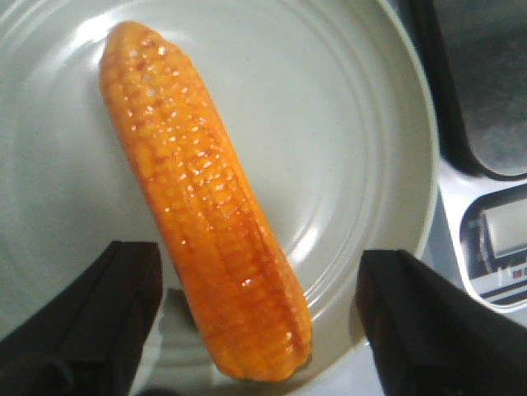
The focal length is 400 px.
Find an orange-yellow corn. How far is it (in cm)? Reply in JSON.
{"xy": [202, 199], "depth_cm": 13.3}
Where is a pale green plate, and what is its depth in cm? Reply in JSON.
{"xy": [346, 124], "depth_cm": 18.2}
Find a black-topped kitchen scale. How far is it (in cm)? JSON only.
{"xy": [486, 133], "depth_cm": 16.2}
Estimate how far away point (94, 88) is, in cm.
16.4
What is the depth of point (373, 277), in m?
0.098
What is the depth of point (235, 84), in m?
0.176
